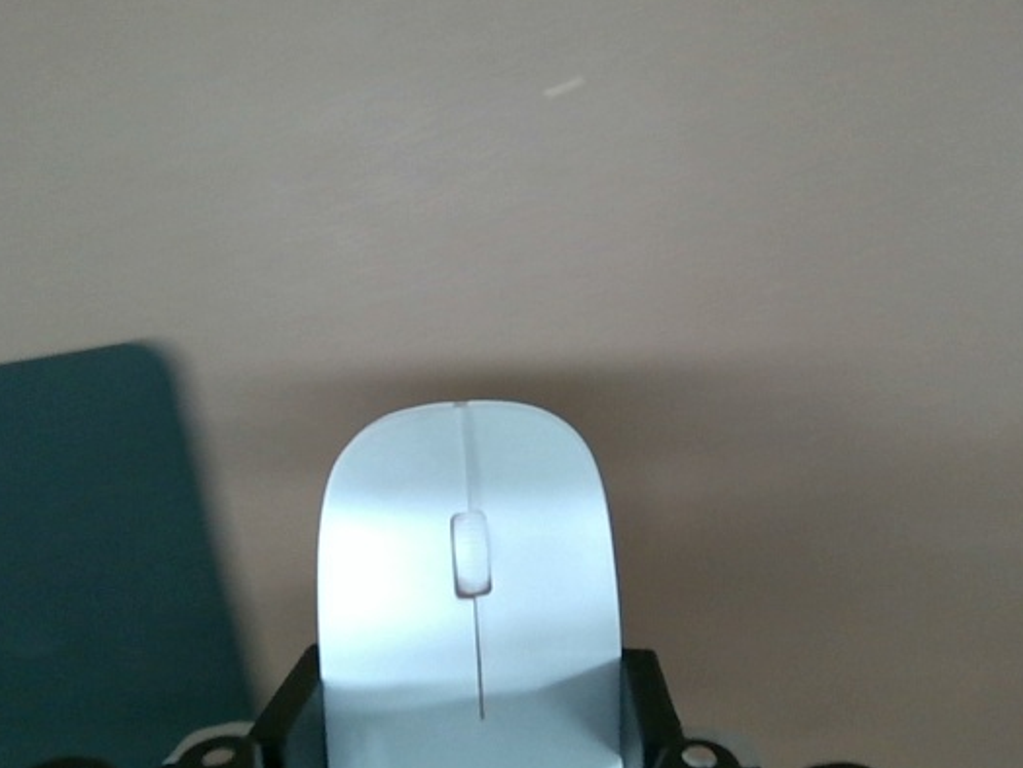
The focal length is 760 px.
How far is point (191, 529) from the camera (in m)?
0.228
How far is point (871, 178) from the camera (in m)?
0.222
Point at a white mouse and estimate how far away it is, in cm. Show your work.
Location: (466, 566)
Endpoints: (318, 630), (618, 630)
Size in pixels = 618 - 318 = 300 px
True size ≈ 5.7 cm
Distance = focal length · true size / size in pixels = 760 · 5.7 / 300 = 14.4 cm
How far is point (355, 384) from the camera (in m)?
0.225
